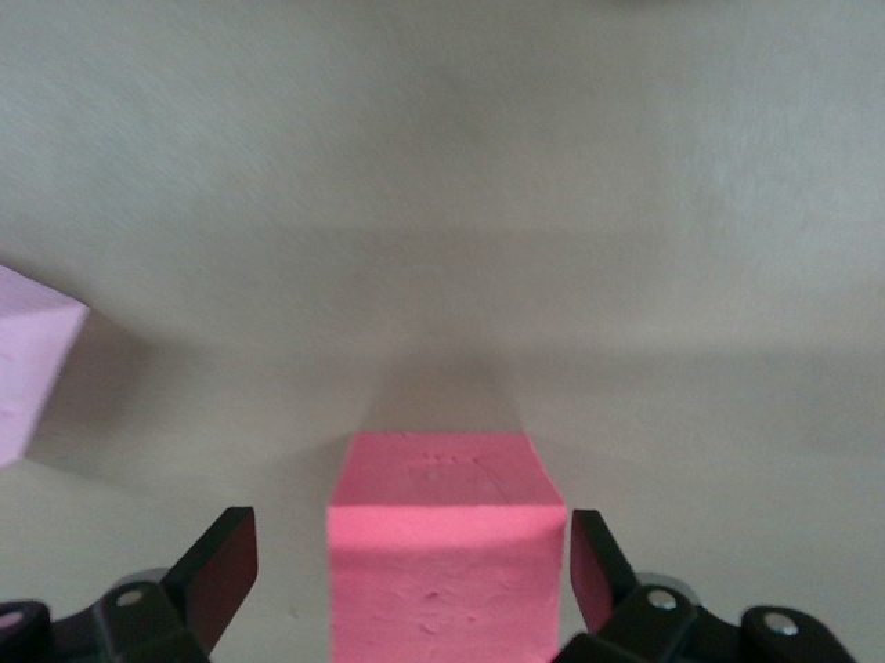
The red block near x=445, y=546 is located 3.4cm from the end effector's fingertips.
